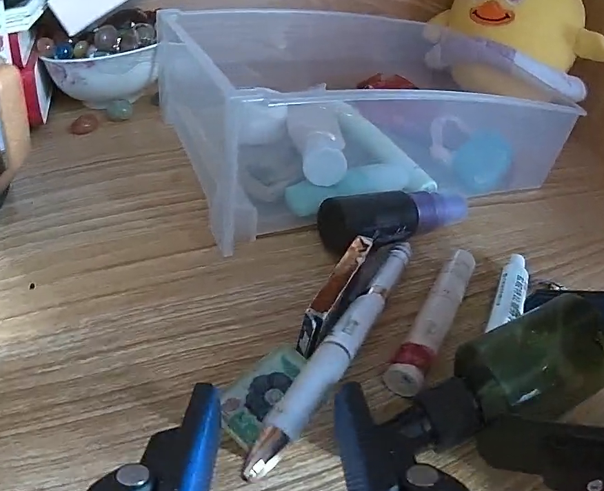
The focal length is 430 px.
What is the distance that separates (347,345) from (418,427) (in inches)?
1.39

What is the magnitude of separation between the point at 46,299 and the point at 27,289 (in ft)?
0.041

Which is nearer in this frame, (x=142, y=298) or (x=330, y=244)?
(x=142, y=298)

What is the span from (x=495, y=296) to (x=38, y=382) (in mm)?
208

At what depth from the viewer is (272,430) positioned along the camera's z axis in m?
0.106

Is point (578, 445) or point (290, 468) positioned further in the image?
point (290, 468)

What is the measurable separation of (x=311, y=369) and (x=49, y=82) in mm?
298

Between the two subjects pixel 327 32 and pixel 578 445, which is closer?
pixel 578 445

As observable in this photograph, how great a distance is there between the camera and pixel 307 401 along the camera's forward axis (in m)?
0.114

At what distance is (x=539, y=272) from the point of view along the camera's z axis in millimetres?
218

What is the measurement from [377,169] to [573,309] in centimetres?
11.1

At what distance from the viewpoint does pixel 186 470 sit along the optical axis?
0.246 ft

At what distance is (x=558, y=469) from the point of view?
8.8cm

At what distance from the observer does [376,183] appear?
20.8 cm

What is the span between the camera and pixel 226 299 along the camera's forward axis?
172 mm

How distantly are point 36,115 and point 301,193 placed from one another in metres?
0.195

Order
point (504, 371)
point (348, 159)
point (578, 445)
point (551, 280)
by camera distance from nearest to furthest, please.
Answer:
point (578, 445) → point (504, 371) → point (348, 159) → point (551, 280)

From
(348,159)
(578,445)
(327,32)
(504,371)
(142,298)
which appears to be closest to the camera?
(578,445)

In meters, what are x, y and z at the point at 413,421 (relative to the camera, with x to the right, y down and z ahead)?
(0.036, 0.054, 0.122)

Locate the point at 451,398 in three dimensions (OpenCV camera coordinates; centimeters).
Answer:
(4.8, 4.7, 12.2)

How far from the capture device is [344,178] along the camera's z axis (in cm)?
19.5

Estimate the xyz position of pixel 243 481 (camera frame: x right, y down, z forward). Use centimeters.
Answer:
(-1.8, 7.4, 11.8)

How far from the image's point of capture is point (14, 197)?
7.98 inches
